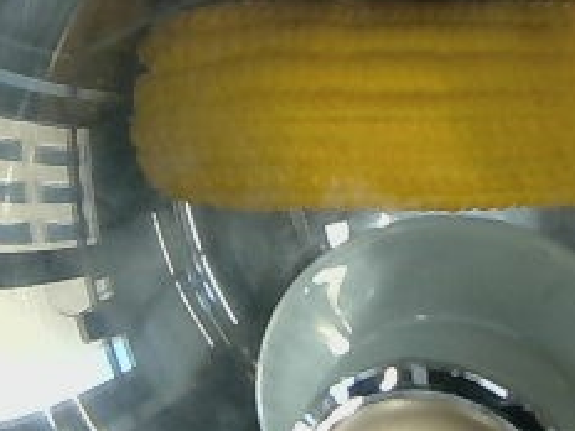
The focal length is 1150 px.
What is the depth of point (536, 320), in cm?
17.2
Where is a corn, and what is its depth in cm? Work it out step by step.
Location: (348, 105)
Edges: (529, 3), (529, 204)
Span in the image = 204 - 3 = 201 px
Real span ≈ 4.4 cm
Depth = focal length × real span / span in the image = 1150 × 4.4 / 201 = 25.2 cm
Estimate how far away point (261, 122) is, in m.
0.25
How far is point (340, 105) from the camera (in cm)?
25.0
